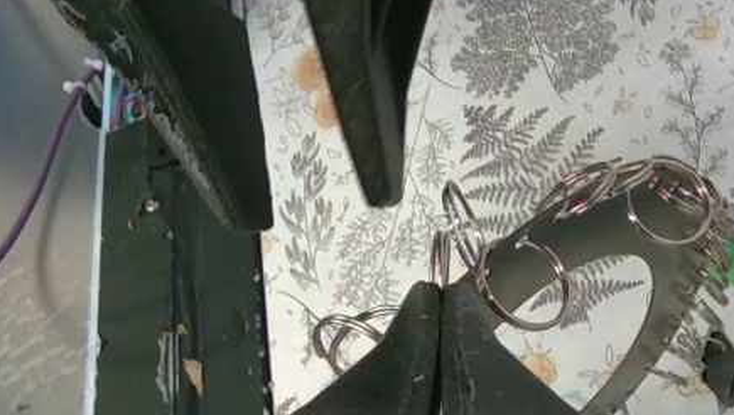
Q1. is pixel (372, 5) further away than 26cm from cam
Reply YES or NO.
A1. NO

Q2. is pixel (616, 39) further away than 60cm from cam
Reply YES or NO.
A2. NO

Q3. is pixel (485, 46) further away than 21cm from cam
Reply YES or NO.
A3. YES

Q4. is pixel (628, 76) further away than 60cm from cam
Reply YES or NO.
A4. NO

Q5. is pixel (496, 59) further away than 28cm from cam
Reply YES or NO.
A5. YES

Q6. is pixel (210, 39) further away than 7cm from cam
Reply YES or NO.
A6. YES

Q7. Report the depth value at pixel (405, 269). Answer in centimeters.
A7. 43.0cm

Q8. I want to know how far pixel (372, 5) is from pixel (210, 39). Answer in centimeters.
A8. 4.3cm

